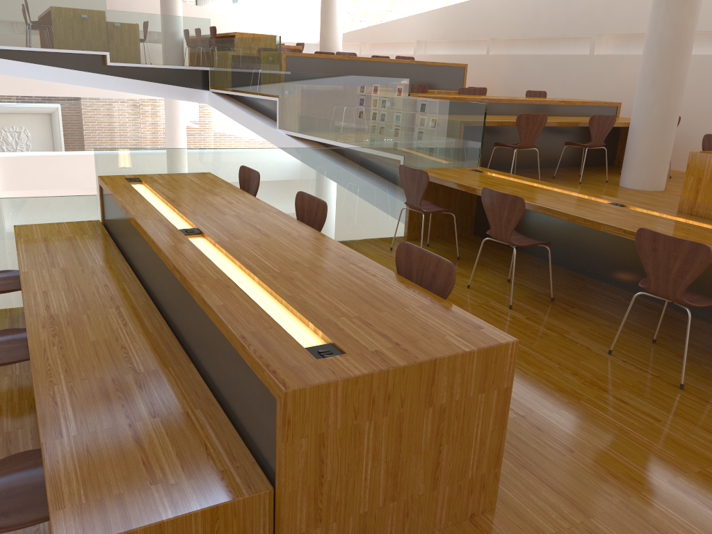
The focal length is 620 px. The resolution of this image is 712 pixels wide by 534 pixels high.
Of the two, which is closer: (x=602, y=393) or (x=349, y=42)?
(x=602, y=393)

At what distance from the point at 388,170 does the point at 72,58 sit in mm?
6918

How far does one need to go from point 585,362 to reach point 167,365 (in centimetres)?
205

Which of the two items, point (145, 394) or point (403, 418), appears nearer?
point (403, 418)

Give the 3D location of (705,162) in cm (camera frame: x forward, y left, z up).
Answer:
(373, -211, 63)

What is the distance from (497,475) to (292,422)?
82 centimetres

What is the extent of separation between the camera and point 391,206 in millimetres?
5239

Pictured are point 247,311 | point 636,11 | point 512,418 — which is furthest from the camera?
point 636,11

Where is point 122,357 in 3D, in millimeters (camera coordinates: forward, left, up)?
(2289, 868, -337)

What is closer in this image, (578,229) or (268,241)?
(268,241)

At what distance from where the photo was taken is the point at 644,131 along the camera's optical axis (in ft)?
19.7

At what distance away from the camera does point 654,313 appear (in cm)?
385

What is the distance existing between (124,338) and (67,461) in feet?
2.67

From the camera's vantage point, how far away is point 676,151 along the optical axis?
7718 millimetres

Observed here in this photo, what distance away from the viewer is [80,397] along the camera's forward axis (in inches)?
78.9

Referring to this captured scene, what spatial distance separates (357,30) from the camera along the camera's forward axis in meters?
14.1

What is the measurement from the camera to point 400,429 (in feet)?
5.61

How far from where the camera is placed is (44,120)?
13545 millimetres

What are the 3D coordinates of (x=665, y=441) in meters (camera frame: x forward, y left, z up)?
(2.47, -1.24, -0.70)

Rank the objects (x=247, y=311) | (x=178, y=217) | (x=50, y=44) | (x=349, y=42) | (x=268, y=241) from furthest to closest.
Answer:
(x=349, y=42), (x=50, y=44), (x=178, y=217), (x=268, y=241), (x=247, y=311)

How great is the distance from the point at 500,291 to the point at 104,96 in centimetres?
1234

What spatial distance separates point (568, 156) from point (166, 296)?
609 centimetres

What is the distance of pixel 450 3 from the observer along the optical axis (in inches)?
448
